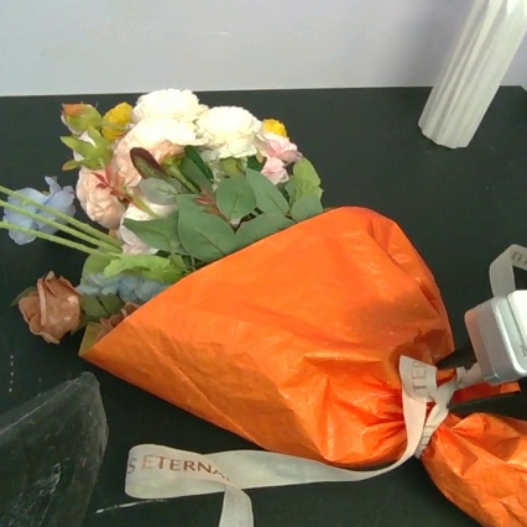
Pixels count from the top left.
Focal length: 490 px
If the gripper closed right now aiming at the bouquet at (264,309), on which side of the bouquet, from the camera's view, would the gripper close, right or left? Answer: Right.
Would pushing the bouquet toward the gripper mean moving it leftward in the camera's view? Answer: No.
